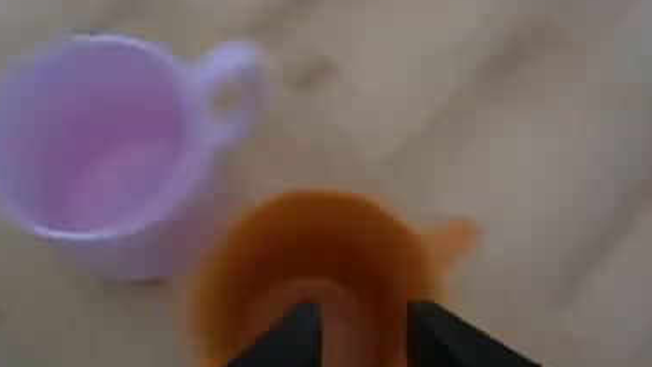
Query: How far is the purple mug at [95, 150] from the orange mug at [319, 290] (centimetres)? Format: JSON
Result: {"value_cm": 13.3}
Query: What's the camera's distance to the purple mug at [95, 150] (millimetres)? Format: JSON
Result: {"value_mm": 280}
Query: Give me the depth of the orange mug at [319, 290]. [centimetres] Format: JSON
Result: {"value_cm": 28.3}
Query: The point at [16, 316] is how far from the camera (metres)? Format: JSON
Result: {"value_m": 0.272}
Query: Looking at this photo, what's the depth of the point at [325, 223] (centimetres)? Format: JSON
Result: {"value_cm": 22.5}
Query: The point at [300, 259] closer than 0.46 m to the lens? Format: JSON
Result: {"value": true}
